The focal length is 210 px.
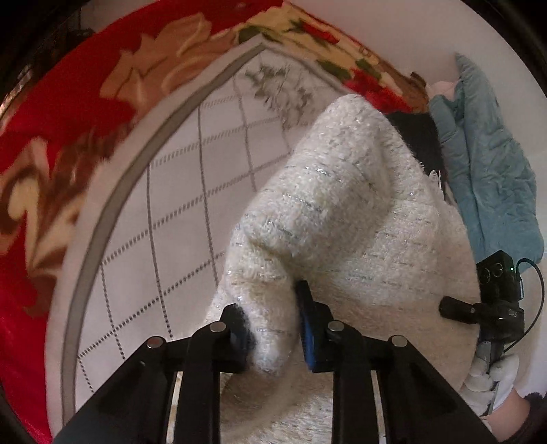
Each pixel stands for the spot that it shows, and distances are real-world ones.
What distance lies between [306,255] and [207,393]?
0.087 m

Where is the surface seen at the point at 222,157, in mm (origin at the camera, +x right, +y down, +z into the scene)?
(-59, -85, 224)

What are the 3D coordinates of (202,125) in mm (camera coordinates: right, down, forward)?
(-87, -128, 220)

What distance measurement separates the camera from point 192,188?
0.668 feet

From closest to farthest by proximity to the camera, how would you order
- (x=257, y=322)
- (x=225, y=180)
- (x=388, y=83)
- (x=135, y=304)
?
(x=257, y=322) → (x=135, y=304) → (x=225, y=180) → (x=388, y=83)

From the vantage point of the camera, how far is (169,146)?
0.650 feet

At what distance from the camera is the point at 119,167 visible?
16.9 cm

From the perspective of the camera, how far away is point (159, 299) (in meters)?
0.170

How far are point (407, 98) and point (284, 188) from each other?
794 millimetres

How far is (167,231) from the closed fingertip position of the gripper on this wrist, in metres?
0.123

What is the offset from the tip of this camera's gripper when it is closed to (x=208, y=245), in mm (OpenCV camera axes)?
(-65, -21, 71)

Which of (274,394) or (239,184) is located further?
(239,184)

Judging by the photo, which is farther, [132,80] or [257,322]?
[132,80]

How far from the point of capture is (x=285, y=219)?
0.351 ft

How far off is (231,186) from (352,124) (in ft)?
0.486

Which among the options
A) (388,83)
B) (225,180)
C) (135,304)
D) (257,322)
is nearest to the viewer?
(257,322)

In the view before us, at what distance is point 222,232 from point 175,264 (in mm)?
57

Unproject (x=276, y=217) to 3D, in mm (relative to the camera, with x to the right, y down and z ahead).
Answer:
(1, -7, 108)

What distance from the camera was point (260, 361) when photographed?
0.263ft

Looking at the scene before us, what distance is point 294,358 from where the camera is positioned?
93 millimetres

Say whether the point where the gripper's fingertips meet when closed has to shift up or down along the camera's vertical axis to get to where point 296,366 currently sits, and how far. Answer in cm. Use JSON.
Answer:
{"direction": "down", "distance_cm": 3.8}

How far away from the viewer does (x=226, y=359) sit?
0.216ft

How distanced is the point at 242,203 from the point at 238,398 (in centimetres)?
18.6

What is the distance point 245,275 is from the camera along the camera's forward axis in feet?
0.335

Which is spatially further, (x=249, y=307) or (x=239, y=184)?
(x=239, y=184)

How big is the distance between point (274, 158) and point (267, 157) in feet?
0.035

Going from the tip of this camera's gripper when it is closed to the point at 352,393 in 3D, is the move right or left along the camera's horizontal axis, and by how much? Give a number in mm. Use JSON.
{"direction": "right", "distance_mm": 23}
